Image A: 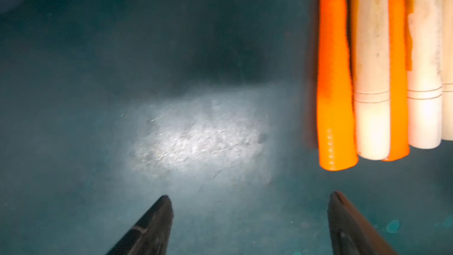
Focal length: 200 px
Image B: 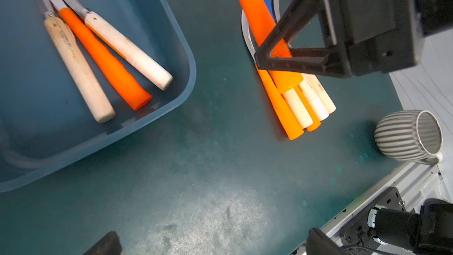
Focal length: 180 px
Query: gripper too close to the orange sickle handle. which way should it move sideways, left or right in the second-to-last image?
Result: Left.
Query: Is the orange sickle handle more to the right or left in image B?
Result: Left.
